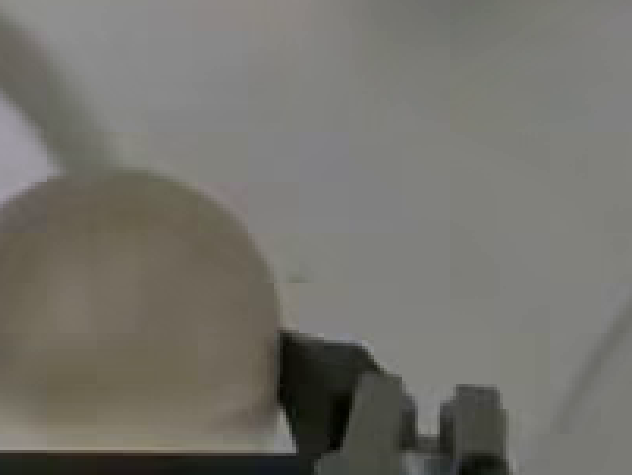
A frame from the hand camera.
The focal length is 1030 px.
> Can you tell me whether pixel (457, 202) or pixel (89, 127) is closer to the camera?
Should be pixel (89, 127).
> How long would a straight line from pixel (89, 127) to pixel (457, 29) be?
It's about 0.174m.
> please estimate depth for pixel (183, 234)
Roughly 0.236m from the viewpoint.
> Quick one: depth of pixel (548, 410)?
Around 0.551m.
